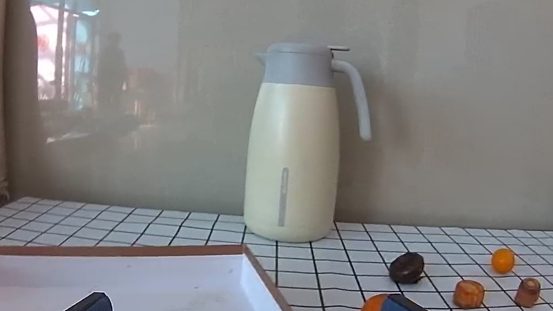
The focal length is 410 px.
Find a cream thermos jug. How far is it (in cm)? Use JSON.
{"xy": [291, 177], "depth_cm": 53.4}
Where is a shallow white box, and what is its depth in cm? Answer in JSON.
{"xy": [209, 307], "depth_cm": 37.7}
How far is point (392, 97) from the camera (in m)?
0.639
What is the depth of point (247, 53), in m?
0.642
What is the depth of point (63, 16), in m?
0.644
